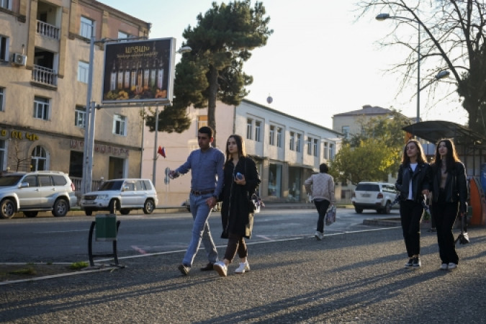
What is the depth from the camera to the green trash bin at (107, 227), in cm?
783.6
